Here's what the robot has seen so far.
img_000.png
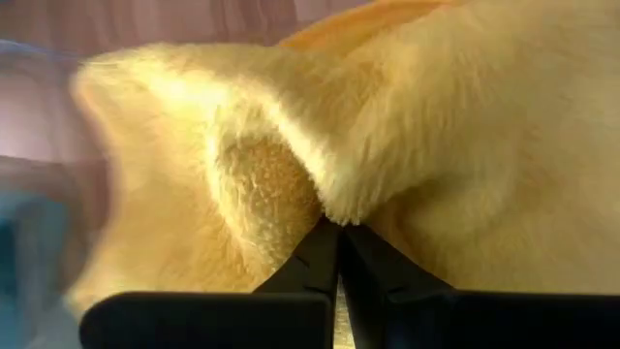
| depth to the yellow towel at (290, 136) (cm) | 10.9 |
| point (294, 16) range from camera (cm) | 19.4 |
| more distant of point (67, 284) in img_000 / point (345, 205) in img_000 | point (67, 284) in img_000 |
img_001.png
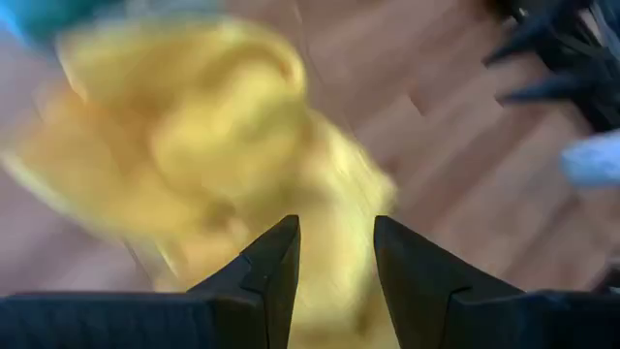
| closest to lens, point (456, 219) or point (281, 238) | point (281, 238) |
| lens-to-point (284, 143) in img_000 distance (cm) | 11.2 |
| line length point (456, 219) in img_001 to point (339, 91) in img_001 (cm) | 19.0 |
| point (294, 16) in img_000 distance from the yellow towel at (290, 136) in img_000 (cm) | 12.1 |
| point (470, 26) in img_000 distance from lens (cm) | 12.3 |
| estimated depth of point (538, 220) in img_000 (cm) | 12.7 |
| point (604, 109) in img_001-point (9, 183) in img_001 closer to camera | point (9, 183) in img_001 |
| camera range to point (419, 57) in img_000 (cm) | 11.8 |
